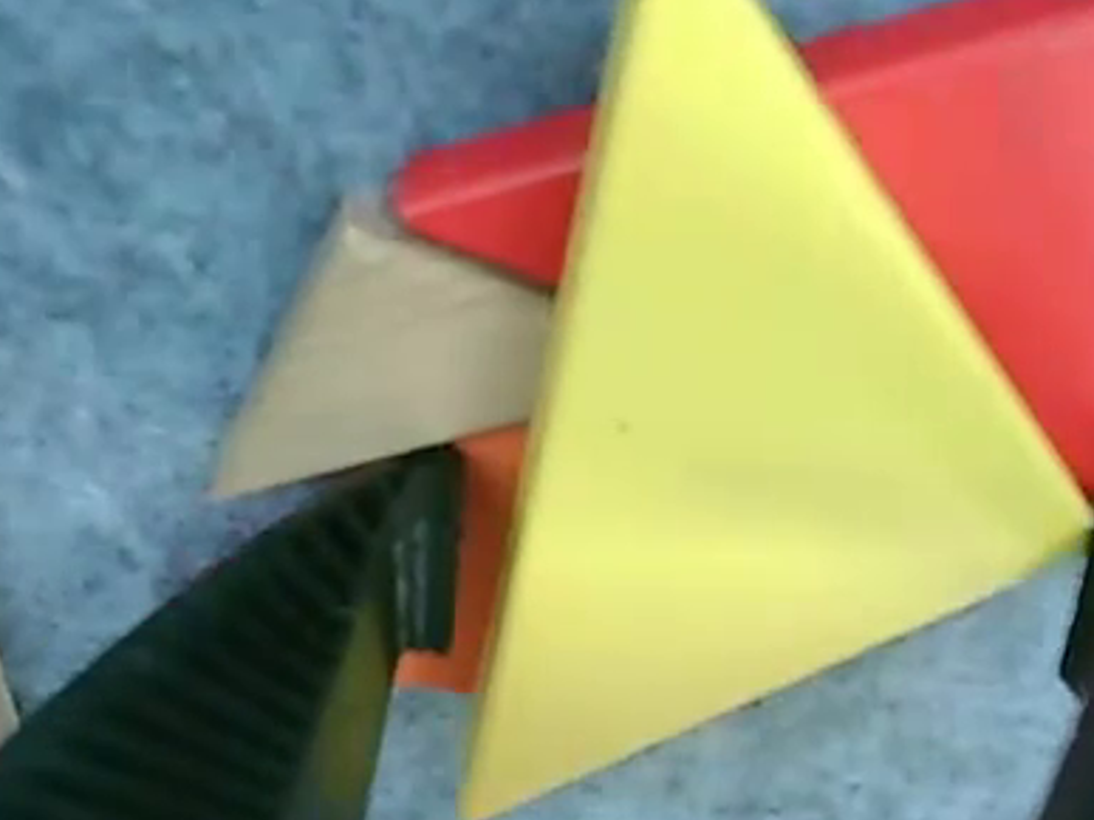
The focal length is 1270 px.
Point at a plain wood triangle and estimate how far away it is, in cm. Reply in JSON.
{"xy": [408, 346], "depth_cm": 10.6}
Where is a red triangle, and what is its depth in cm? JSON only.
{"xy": [1081, 134], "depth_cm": 9.6}
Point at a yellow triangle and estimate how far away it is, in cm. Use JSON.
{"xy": [787, 465], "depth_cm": 10.1}
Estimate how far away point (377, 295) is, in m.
0.103
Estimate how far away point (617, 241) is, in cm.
8.8
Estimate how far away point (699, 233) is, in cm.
8.8
